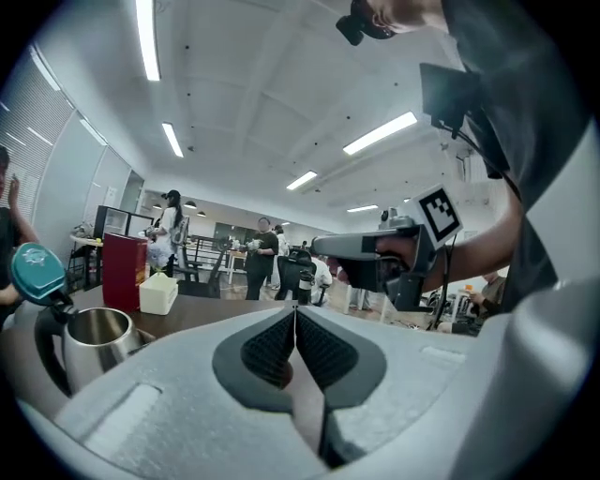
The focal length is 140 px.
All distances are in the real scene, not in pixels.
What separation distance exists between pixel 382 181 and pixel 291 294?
419.7 centimetres

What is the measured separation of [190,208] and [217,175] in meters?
1.50

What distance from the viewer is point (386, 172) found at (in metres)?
3.38

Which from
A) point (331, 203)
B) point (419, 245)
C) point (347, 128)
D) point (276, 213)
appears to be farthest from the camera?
point (331, 203)

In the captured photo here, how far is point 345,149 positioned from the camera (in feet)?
6.82

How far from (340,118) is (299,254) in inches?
110.19

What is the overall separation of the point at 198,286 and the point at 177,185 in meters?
3.82

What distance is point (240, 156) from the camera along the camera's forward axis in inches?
148.36

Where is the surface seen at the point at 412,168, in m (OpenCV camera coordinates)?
(3.037, -1.813, 2.887)

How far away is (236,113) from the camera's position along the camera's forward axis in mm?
2360

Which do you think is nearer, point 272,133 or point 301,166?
point 272,133

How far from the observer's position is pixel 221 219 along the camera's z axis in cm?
456.1

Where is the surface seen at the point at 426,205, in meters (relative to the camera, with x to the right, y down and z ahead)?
(0.144, -0.035, 0.124)

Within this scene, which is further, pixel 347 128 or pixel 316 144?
pixel 316 144

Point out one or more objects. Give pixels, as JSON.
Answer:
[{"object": "kettle", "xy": [93, 331]}]

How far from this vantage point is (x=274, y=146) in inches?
131.95

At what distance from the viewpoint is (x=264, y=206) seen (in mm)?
4919

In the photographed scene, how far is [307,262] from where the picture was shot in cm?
149.7
